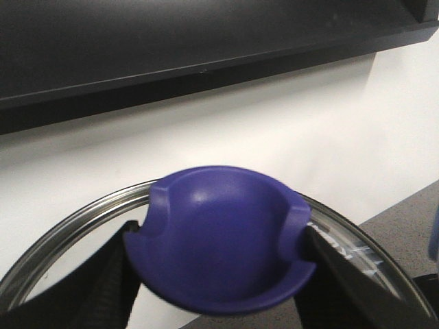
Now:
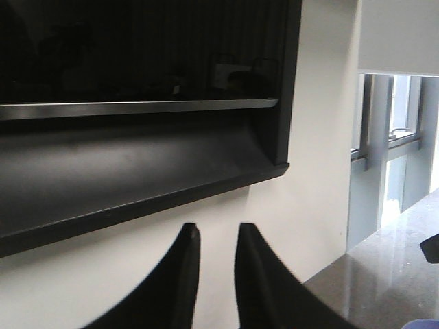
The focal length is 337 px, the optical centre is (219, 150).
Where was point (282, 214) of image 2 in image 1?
[410, 103]
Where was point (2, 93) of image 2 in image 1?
out of view
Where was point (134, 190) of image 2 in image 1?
[232, 42]
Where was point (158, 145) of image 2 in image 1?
out of view
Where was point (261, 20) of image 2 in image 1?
out of view
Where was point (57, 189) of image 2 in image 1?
[134, 32]
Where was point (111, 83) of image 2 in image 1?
out of view
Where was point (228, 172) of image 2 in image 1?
[356, 28]
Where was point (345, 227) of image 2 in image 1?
out of view
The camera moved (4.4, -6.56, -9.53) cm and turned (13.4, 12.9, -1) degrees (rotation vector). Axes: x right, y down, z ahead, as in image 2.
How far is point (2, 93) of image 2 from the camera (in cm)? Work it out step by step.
Same point in image 1: out of view, so can't triangulate
Depth by eye ≈ 29.4 cm
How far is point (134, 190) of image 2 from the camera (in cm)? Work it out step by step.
Same point in image 1: (232, 42)
Lens distortion: small
With the camera's turn undone = (232, 42) rotated by (-13.4, -12.9, 1) degrees = (157, 123)
Shift in y = 123 - 190 = -67 px
Pixels from centre = 123 - 150 = -27 px
Depth = (focal length * move down - pixels from centre * move ahead) / shift = (337 * (-6.56) - (-27) * (-9.53)) / (-67) = (-2210.72 - 257.31) / (-67) = -2468.03 / (-67) = 36.8 cm
